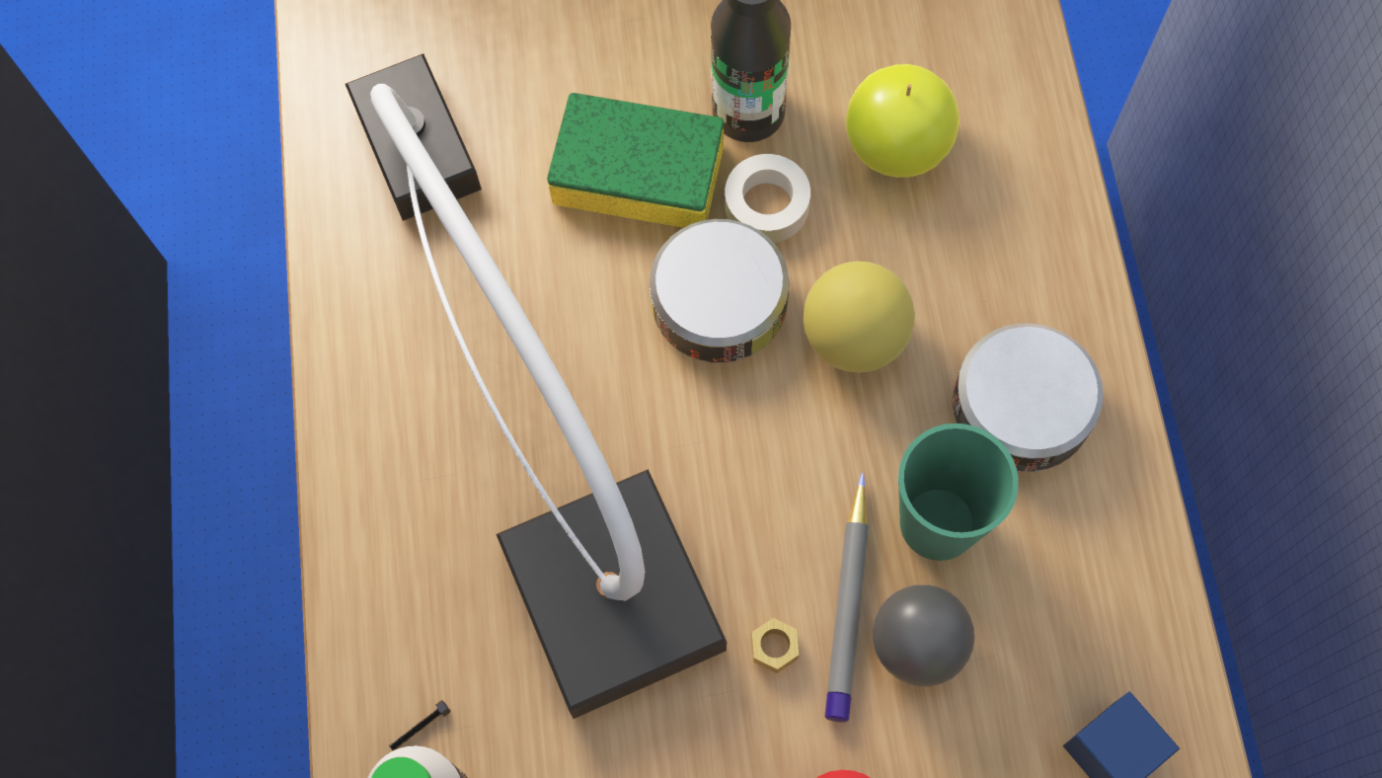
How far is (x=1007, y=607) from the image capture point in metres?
0.939

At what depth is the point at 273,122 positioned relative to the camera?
1.780m

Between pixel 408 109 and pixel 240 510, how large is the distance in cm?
73.7

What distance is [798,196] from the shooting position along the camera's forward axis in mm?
1013

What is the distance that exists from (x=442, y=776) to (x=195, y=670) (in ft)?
2.722

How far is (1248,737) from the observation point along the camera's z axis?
1.528 meters

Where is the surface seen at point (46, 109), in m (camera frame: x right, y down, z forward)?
(-0.565, -0.246, 1.416)

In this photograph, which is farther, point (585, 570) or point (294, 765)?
point (294, 765)

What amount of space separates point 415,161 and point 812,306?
0.803 feet

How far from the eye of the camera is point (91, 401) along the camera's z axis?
4.701ft

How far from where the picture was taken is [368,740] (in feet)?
3.015

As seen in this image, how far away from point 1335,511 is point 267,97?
46.66 inches

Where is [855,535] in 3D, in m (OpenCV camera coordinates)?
(0.096, 0.086, 0.941)

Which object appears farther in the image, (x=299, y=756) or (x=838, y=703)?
(x=299, y=756)

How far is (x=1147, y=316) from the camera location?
5.512 ft

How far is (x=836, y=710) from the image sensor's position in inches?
35.67

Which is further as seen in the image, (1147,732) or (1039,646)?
(1039,646)
